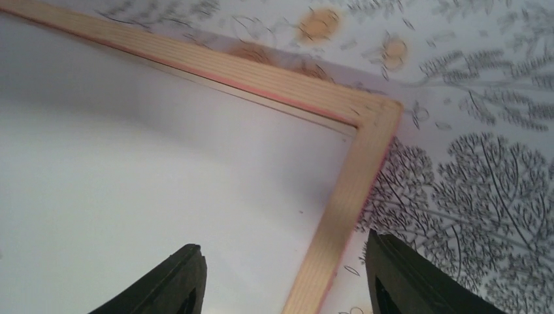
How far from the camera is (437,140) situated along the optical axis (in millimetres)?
130

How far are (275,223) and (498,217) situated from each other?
0.327 feet

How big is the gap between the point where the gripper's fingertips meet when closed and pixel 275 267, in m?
0.053

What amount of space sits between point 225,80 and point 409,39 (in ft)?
0.328

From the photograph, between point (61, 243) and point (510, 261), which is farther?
point (61, 243)

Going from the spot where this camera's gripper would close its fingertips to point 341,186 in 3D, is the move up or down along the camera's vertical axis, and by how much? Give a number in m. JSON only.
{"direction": "up", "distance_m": 0.022}

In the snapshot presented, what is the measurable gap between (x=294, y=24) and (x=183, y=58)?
0.069 metres

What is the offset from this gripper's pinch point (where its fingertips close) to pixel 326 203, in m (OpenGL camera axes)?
(0.022, 0.012, -0.043)

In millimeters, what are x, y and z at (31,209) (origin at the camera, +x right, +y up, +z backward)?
(-194, -39, -218)

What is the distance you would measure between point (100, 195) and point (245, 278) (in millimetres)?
123

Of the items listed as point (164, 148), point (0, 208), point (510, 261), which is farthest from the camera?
point (0, 208)

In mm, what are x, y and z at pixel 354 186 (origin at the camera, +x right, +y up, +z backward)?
(33, -12, -122)

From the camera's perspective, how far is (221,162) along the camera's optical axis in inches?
6.48

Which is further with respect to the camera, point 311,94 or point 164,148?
point 164,148

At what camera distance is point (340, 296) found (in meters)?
0.135

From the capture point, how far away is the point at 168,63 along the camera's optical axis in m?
0.177

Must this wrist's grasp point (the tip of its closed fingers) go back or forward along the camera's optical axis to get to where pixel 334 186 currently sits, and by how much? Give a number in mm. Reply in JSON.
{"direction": "forward", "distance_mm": 43}

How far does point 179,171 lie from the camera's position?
0.572 feet

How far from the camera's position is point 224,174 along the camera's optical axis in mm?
163

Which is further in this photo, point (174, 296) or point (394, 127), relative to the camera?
point (394, 127)

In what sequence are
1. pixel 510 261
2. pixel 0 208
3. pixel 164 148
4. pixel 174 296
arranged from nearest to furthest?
pixel 174 296 < pixel 510 261 < pixel 164 148 < pixel 0 208

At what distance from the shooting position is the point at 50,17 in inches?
8.90

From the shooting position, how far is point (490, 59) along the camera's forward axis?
5.01 inches

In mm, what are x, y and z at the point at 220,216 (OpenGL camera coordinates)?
(-33, -32, -159)

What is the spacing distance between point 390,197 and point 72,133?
23.1 centimetres

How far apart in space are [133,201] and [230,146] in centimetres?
7.9

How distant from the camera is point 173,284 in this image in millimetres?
69
